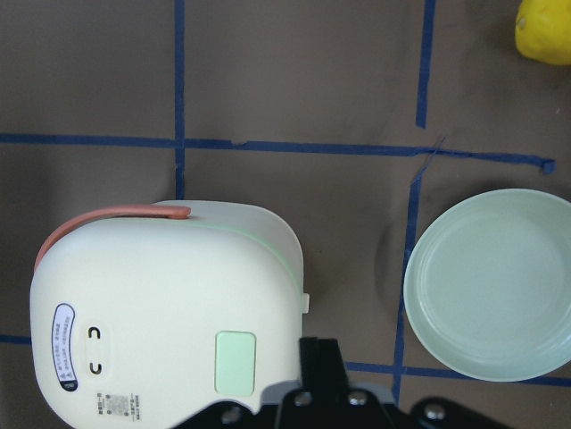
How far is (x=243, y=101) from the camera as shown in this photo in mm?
422

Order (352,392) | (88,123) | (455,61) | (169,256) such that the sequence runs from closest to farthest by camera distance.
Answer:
(352,392), (169,256), (455,61), (88,123)

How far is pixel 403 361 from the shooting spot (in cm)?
45.5

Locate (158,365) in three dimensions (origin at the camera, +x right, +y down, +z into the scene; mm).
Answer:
(-85, 98, 272)

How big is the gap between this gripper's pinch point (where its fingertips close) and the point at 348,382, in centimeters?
3.6

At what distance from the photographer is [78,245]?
0.897 feet

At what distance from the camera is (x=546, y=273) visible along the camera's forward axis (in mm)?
417

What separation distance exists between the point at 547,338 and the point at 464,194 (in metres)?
0.17

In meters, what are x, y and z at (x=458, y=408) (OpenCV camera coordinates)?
(0.044, 0.050, 0.107)

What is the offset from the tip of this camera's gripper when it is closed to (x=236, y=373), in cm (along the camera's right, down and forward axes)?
(-4.4, 4.5, 10.8)

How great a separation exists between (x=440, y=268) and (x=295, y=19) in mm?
286

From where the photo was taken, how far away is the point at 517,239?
412 millimetres

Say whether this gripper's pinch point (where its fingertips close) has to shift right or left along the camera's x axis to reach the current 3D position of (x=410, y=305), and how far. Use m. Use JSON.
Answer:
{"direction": "right", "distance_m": 0.113}

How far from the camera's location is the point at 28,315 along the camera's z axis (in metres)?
0.49

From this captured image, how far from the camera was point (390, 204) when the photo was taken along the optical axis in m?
0.43

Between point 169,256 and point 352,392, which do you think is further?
point 169,256

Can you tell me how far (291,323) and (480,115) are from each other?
0.929 ft

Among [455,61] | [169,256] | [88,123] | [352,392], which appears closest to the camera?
[352,392]

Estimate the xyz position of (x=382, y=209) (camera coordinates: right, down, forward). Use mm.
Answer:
(98, -5, 429)

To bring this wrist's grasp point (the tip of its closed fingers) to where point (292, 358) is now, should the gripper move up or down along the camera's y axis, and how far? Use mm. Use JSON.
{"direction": "down", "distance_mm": 37}

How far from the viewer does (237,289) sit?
0.26 m

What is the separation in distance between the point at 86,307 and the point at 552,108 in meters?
0.44

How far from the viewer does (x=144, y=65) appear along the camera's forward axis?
0.42 metres

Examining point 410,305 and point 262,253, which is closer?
point 262,253

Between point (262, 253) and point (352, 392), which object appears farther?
point (262, 253)

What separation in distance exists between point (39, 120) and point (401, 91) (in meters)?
0.38

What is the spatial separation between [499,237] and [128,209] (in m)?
0.35
